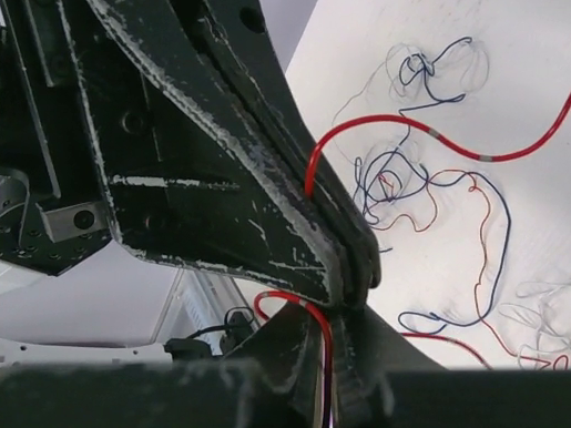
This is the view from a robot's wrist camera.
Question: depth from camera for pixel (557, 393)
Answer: approximately 3.0 cm

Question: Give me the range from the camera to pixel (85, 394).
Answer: approximately 3.3 cm

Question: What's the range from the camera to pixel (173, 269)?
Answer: approximately 90.7 cm

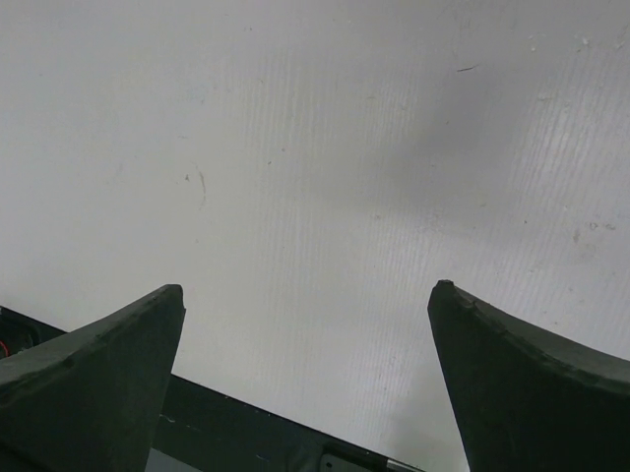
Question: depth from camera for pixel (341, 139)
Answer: approximately 31.9 cm

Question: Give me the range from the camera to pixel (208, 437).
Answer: approximately 49.1 cm

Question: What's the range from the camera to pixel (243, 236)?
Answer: approximately 38.0 cm

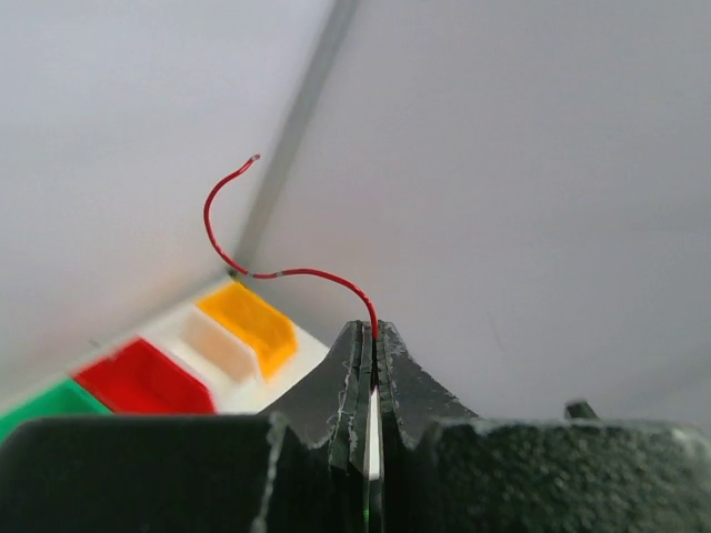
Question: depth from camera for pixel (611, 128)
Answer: approximately 69.5 cm

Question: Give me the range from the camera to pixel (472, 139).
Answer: approximately 78.9 cm

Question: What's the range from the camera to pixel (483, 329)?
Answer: approximately 91.9 cm

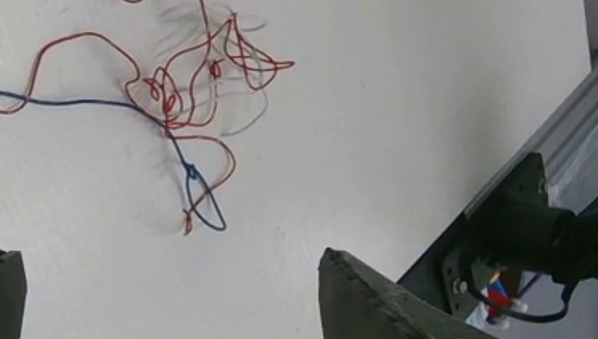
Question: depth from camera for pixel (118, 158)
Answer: approximately 36.5 cm

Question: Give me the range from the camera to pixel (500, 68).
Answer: approximately 66.6 cm

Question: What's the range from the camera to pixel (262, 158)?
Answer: approximately 44.9 cm

